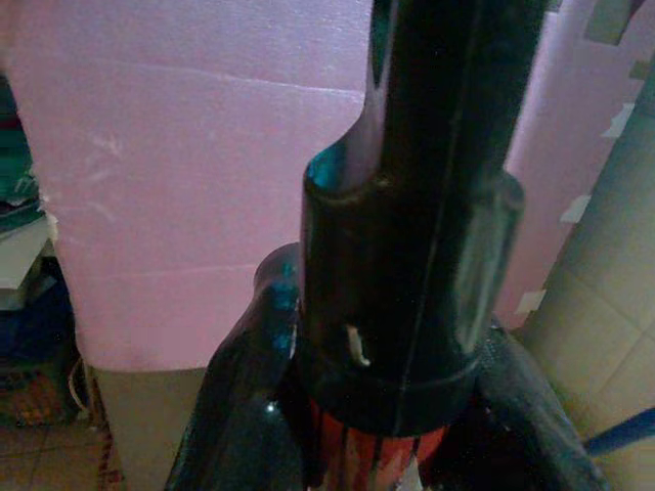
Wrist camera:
[INFO] foreground pick, pixel (166, 276) vs pixel (214, 361): pixel (214, 361)
[INFO] excess range of pixel (75, 62) relative to pixel (453, 433) (millimetres): 211
[INFO] pixel (99, 142) distance from lens (millimetres): 303
[INFO] pixel (214, 361) → pixel (419, 462) length (millimetres): 35
[INFO] measured distance pixel (99, 142) to pixel (75, 62) (millimetres): 55
[INFO] pixel (419, 462) range from camera (millimetres): 61
